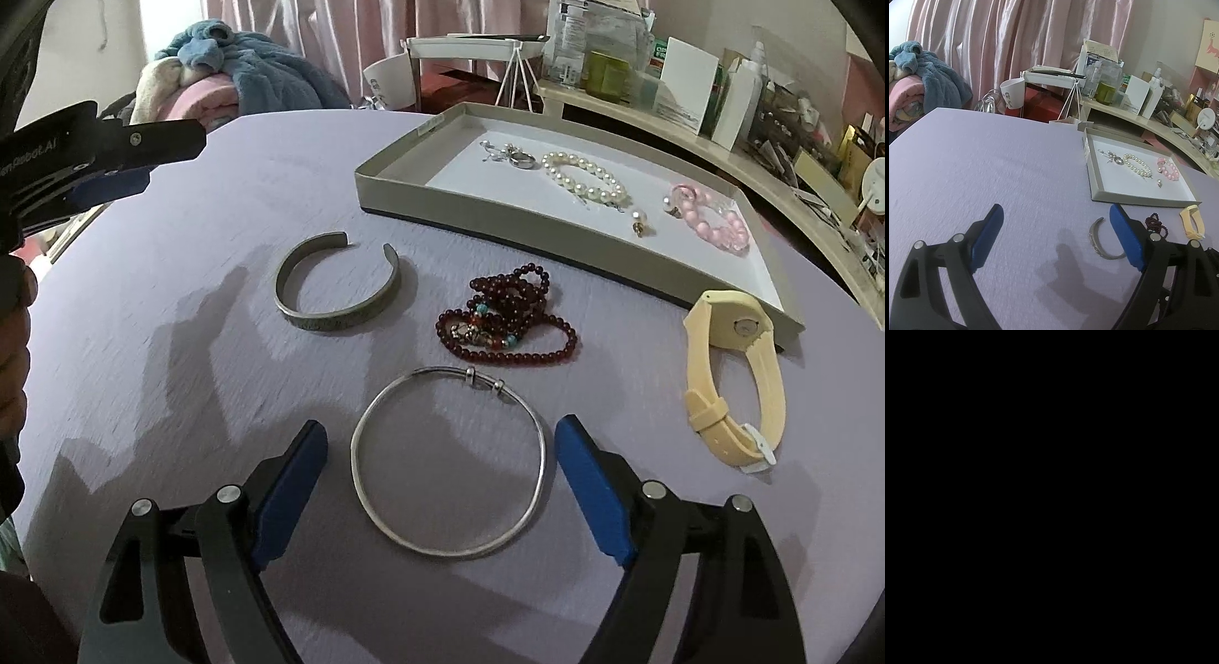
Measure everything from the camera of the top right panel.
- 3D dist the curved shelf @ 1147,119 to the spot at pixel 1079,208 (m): 0.747
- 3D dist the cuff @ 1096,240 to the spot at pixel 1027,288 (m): 0.106
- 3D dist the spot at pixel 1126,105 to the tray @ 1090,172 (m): 0.620
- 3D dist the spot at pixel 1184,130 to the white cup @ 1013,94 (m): 1.031
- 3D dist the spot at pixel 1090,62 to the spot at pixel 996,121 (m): 0.570
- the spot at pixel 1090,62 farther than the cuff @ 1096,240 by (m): 0.444
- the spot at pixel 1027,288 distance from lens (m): 0.124
